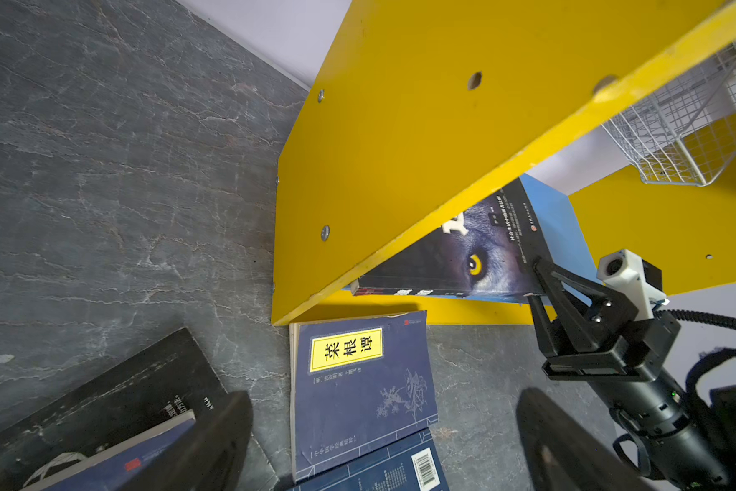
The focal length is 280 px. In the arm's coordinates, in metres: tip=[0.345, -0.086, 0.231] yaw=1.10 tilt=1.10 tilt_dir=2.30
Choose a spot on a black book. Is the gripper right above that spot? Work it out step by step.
Black book: pixel (163, 382)
Where the gripper would land: (235, 416)
Offset right in the picture ≈ -0.060 m
Offset up in the picture ≈ 0.022 m
Picture right, in the arm's axes = (cos(yaw), sin(yaw)) = (cos(1.10), sin(1.10)) = (0.454, 0.891)
Picture up, in the arm's axes = (-sin(yaw), cos(yaw)) = (-0.891, 0.454)
Move = offset right × picture right + offset up × picture up = -0.060 × (0.454, 0.891) + 0.022 × (-0.891, 0.454) = (-0.047, -0.043) m
Target = tip + move = (0.345, -0.086) + (-0.047, -0.043) = (0.298, -0.129) m
Distance to move = √((-0.047)² + (-0.043)²) = 0.064 m
Lined up (within 0.02 m)? 0.064 ≥ 0.02, so no
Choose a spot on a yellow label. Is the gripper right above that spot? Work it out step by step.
Yellow label: pixel (344, 349)
Where the gripper would land: (235, 416)
Offset right in the picture ≈ 0.089 m
Offset up in the picture ≈ 0.057 m
Picture right, in the arm's axes = (cos(yaw), sin(yaw)) = (cos(1.10), sin(1.10)) = (0.454, 0.891)
Picture up, in the arm's axes = (-sin(yaw), cos(yaw)) = (-0.891, 0.454)
Move = offset right × picture right + offset up × picture up = 0.089 × (0.454, 0.891) + 0.057 × (-0.891, 0.454) = (-0.010, 0.105) m
Target = tip + move = (0.345, -0.086) + (-0.010, 0.105) = (0.335, 0.019) m
Distance to move = √((-0.010)² + 0.105²) = 0.105 m
Lined up (within 0.02 m)? 0.105 ≥ 0.02, so no
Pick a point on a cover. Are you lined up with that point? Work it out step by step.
Cover: pixel (475, 257)
Where the gripper would land: (235, 416)
Offset right in the picture ≈ 0.139 m
Offset up in the picture ≈ 0.113 m
Picture right, in the arm's axes = (cos(yaw), sin(yaw)) = (cos(1.10), sin(1.10)) = (0.454, 0.891)
Picture up, in the arm's axes = (-sin(yaw), cos(yaw)) = (-0.891, 0.454)
Move = offset right × picture right + offset up × picture up = 0.139 × (0.454, 0.891) + 0.113 × (-0.891, 0.454) = (-0.038, 0.175) m
Target = tip + move = (0.345, -0.086) + (-0.038, 0.175) = (0.307, 0.089) m
Distance to move = √((-0.038)² + 0.175²) = 0.179 m
Lined up (within 0.02 m)? 0.179 ≥ 0.02, so no
